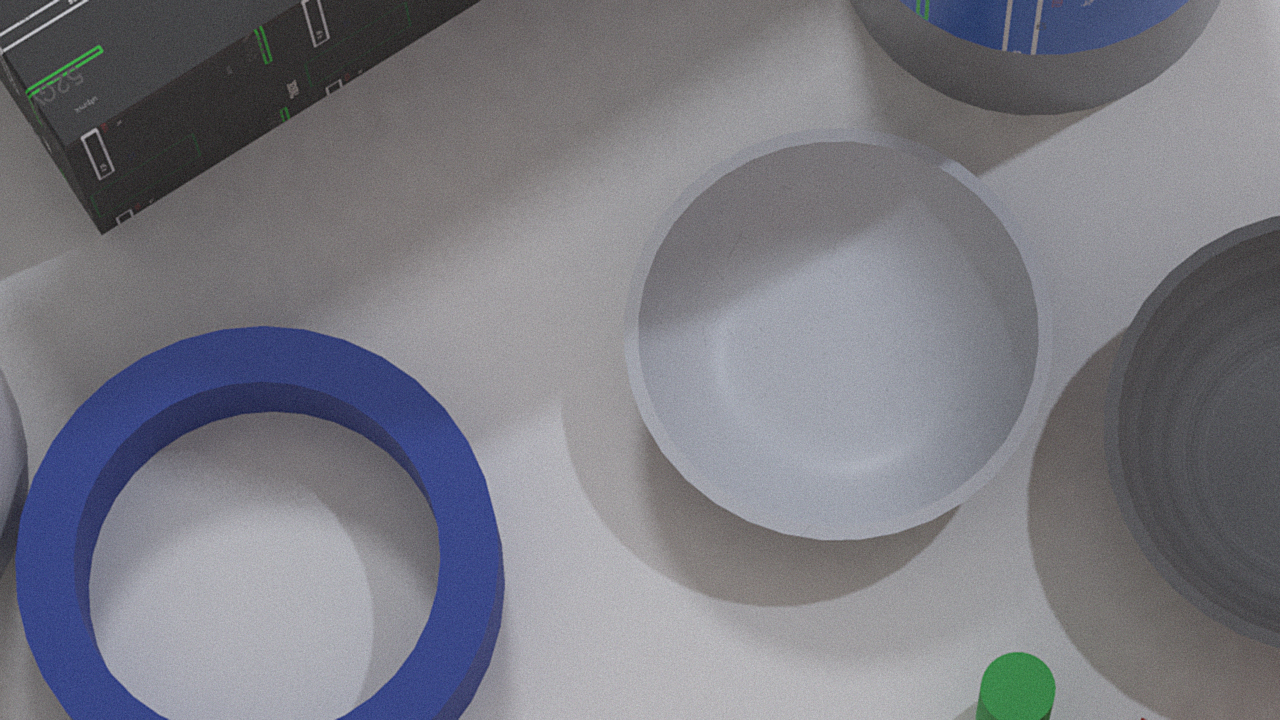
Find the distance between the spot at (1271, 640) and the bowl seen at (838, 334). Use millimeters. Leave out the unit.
116
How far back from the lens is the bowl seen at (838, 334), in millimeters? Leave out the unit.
1079
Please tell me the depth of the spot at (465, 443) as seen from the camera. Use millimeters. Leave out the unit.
1054
